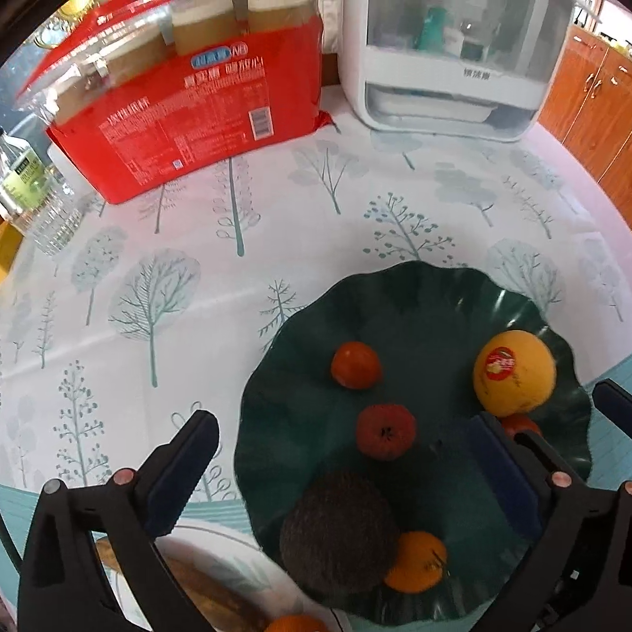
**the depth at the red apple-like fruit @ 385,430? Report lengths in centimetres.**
Approximately 15.2 centimetres.

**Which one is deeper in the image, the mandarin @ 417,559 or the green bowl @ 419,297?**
The farther one is the green bowl.

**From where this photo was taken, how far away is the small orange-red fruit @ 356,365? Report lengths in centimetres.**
Somewhere near 17.2 centimetres.

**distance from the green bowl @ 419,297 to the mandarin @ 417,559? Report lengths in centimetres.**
Best guess: 16.5 centimetres.

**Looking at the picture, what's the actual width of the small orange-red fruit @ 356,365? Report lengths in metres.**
I'd say 0.030 metres.

